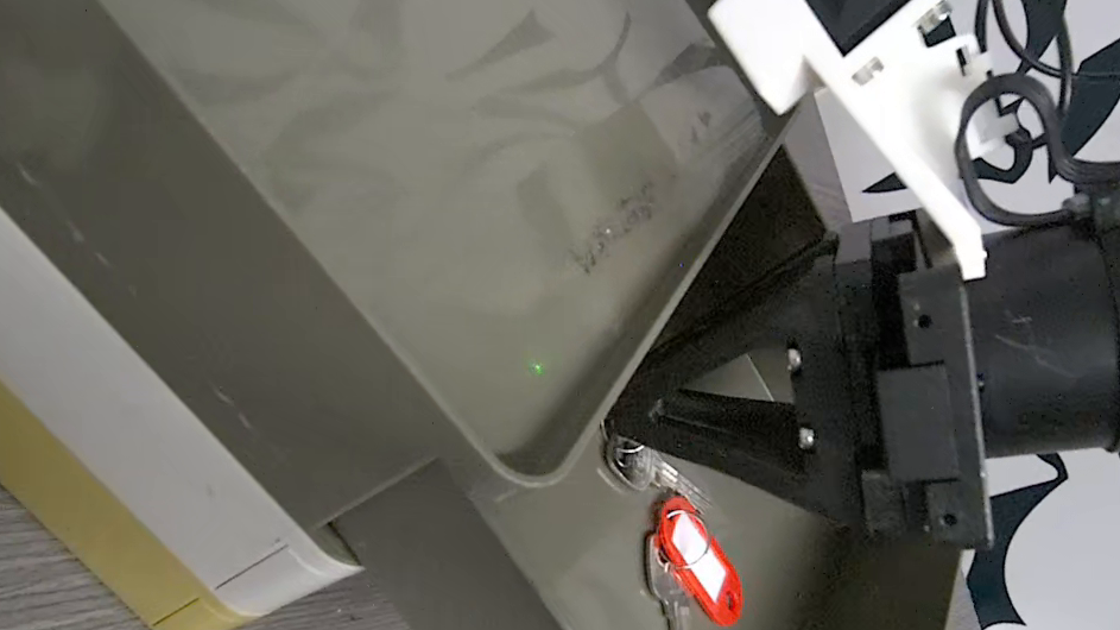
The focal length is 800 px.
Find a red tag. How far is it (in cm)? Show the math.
Location: (693, 554)
Edges: (661, 505), (734, 621)
Apparent span = √((734 − 661)² + (621 − 505)²) = 137 px
True span ≈ 4.8 cm
Depth = focal length × true span / apparent span = 800 × 4.8 / 137 = 28.0 cm
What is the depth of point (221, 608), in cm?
23.8
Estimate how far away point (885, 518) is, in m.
0.196
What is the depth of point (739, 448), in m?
0.218
